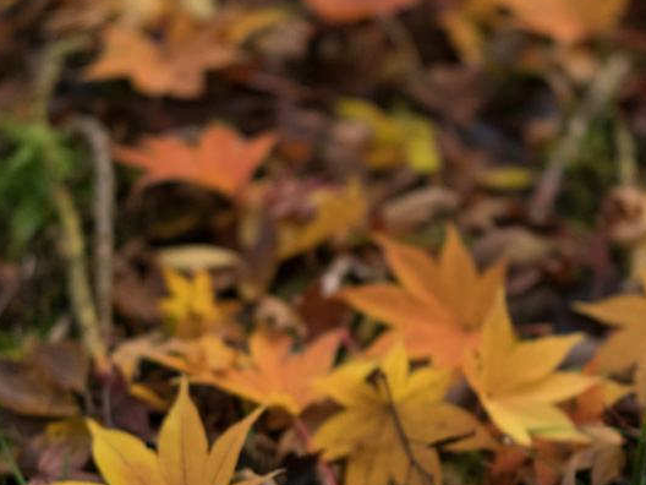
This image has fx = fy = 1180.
What's the as-the-crow-flies distance from the bare stick at (103, 218) to the surface at (324, 251)?

They're about 3.9 inches apart.

Quick one: depth of the surface at (324, 251)?

The depth is 21.0 inches.

Identify whichever of the surface at (16, 228) and the surface at (483, 366) lies farther from the camera.

The surface at (16, 228) is the more distant one.

